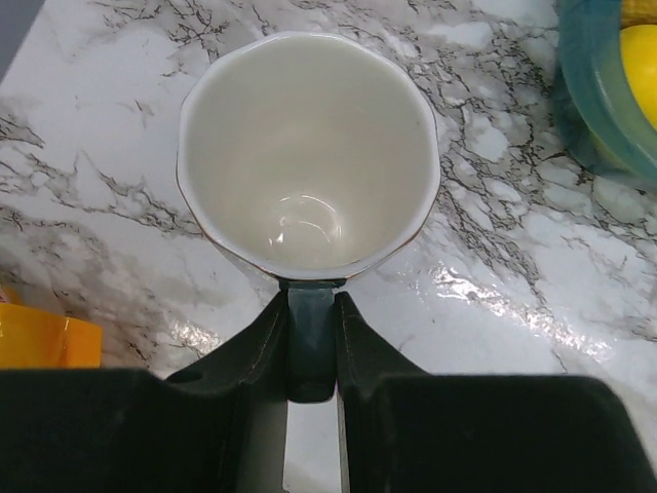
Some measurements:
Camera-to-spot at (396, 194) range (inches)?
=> ~5.5 inches
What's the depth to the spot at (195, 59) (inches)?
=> ~10.0 inches
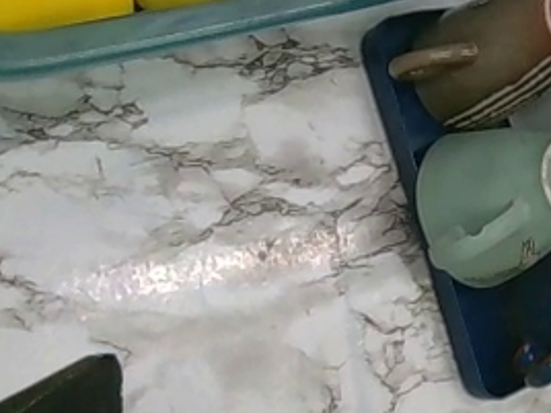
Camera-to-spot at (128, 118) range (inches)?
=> ~14.5 inches
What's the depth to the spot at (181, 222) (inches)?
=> ~14.5 inches
